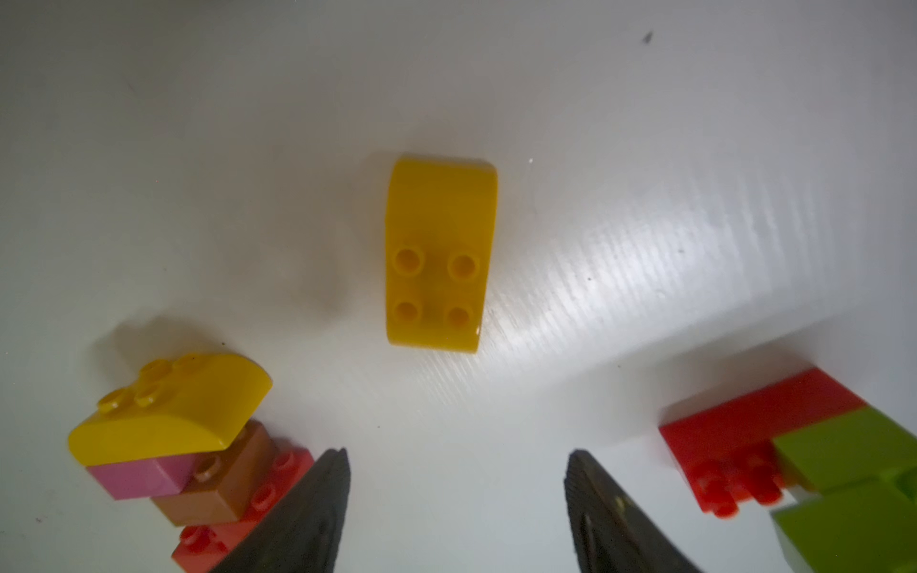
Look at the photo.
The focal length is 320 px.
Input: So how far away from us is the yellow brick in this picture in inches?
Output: Around 3.7 in.
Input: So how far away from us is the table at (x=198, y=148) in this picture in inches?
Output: Around 4.0 in.
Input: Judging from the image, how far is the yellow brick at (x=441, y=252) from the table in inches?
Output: Around 3.3 in.
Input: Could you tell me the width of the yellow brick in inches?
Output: Around 1.2 in.
